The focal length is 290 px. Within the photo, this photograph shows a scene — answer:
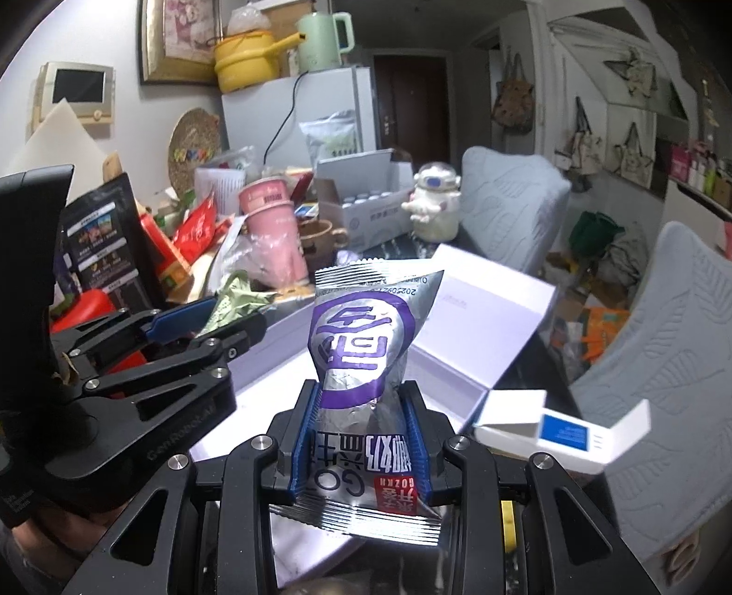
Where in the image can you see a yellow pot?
[245,59]

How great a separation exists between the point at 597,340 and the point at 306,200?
1258 millimetres

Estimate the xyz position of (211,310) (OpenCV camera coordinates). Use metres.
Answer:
(-0.102, 0.008, 0.169)

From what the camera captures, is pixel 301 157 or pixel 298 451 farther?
pixel 301 157

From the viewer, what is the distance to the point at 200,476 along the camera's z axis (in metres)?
0.06

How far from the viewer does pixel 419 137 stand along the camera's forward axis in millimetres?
3203

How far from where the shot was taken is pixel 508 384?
0.928 ft

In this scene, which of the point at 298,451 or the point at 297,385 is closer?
the point at 298,451

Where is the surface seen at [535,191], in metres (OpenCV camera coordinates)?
(0.306, -0.195, 0.426)

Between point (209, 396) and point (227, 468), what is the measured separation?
0.107 ft

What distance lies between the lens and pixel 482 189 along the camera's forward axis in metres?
0.64

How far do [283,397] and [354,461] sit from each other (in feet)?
0.78

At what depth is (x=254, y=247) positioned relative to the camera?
1.123 feet

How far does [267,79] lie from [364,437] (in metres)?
1.04

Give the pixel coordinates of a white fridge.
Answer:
(318, 112)

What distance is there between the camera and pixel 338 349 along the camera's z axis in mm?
99

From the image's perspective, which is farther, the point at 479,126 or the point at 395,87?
the point at 395,87

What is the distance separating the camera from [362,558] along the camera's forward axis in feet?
0.50

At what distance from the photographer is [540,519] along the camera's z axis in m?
0.04
